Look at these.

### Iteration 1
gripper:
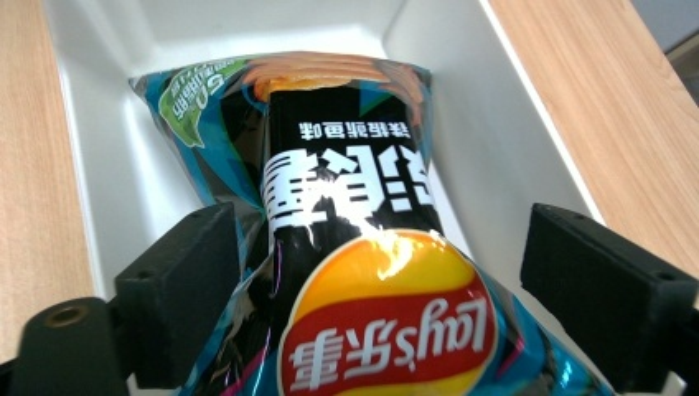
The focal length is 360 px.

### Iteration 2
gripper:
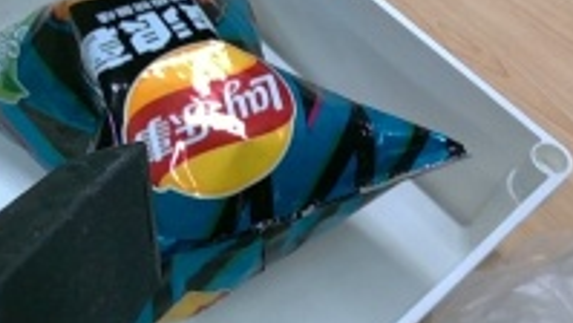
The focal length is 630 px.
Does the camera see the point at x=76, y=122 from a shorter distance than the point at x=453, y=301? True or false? false
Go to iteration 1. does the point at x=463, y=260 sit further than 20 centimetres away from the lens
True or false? false
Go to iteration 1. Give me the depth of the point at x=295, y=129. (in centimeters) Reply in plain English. The distance between the lens and the point at x=295, y=129 is 10.4 centimetres.
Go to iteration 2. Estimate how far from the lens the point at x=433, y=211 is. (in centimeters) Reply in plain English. From the look of it, the point at x=433, y=211 is 32.6 centimetres from the camera.
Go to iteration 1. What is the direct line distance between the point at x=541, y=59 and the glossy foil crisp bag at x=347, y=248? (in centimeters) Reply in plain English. Straight-line distance, the point at x=541, y=59 to the glossy foil crisp bag at x=347, y=248: 29.7 centimetres.
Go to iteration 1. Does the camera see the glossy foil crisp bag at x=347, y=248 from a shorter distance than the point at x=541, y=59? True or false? true
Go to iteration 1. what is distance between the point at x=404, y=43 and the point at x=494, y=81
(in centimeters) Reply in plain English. Measured point to point, the point at x=404, y=43 and the point at x=494, y=81 are 8.0 centimetres apart.
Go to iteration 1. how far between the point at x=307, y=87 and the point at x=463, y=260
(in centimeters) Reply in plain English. The straight-line distance between the point at x=307, y=87 and the point at x=463, y=260 is 7.1 centimetres.
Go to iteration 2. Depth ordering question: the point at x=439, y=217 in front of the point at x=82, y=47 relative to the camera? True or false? false
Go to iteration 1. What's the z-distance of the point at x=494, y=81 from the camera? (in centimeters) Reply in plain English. The point at x=494, y=81 appears at a camera distance of 18.6 centimetres.
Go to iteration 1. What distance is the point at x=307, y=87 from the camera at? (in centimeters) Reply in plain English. Along the camera's viewing axis, the point at x=307, y=87 is 11.5 centimetres out.
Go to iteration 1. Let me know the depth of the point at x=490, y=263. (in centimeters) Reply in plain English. Measured from the camera, the point at x=490, y=263 is 21.7 centimetres away.
